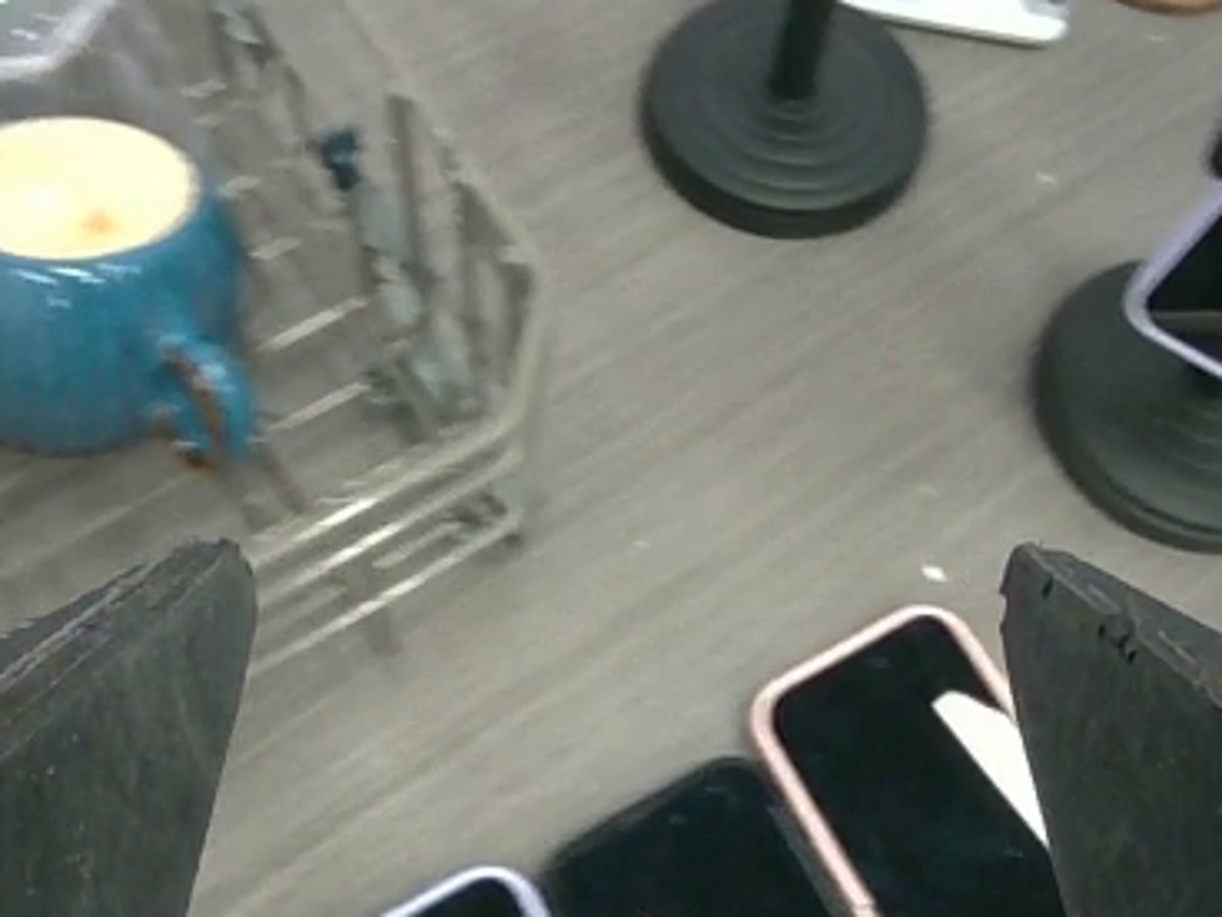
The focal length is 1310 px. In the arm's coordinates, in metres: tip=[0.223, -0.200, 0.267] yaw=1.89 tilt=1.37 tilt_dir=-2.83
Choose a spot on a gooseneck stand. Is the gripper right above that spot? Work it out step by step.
Gooseneck stand: at (788, 121)
Spot straight below the gripper: (567, 888)
Gap right in the picture ≈ 0.073 m
Gap up in the picture ≈ 0.266 m
Picture right, in the arm's axes = (cos(yaw), sin(yaw)) = (cos(1.89), sin(1.89)) = (-0.314, 0.949)
Picture up, in the arm's axes = (-sin(yaw), cos(yaw)) = (-0.949, -0.314)
Move = gap right × picture right + gap up × picture up = 0.073 × (-0.314, 0.949) + 0.266 × (-0.949, -0.314) = (-0.275, -0.014) m
Goal = tip + move = (0.223, -0.200) + (-0.275, -0.014) = (-0.052, -0.214) m
Distance to move = √((-0.275)² + (-0.014)²) = 0.275 m
Lined up (within 0.02 m)? 0.275 ≥ 0.02, so no
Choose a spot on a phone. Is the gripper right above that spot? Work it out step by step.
Phone: at (891, 749)
Spot straight below the gripper: (567, 888)
Gap right in the picture ≈ 0.095 m
Gap up in the picture ≈ 0.040 m
Picture right, in the arm's axes = (cos(yaw), sin(yaw)) = (cos(1.89), sin(1.89)) = (-0.314, 0.949)
Picture up, in the arm's axes = (-sin(yaw), cos(yaw)) = (-0.949, -0.314)
Move = gap right × picture right + gap up × picture up = 0.095 × (-0.314, 0.949) + 0.040 × (-0.949, -0.314) = (-0.068, 0.078) m
Goal = tip + move = (0.223, -0.200) + (-0.068, 0.078) = (0.155, -0.122) m
Distance to move = √((-0.068)² + 0.078²) = 0.103 m
Lined up (within 0.02 m)? 0.103 ≥ 0.02, so no
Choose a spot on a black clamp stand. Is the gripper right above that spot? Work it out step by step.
Black clamp stand: at (1187, 460)
Spot straight below the gripper: (567, 888)
Gap right in the picture ≈ 0.201 m
Gap up in the picture ≈ 0.135 m
Picture right, in the arm's axes = (cos(yaw), sin(yaw)) = (cos(1.89), sin(1.89)) = (-0.314, 0.949)
Picture up, in the arm's axes = (-sin(yaw), cos(yaw)) = (-0.949, -0.314)
Move = gap right × picture right + gap up × picture up = 0.201 × (-0.314, 0.949) + 0.135 × (-0.949, -0.314) = (-0.191, 0.148) m
Goal = tip + move = (0.223, -0.200) + (-0.191, 0.148) = (0.032, -0.052) m
Distance to move = √((-0.191)² + 0.148²) = 0.242 m
Lined up (within 0.02 m)? 0.242 ≥ 0.02, so no
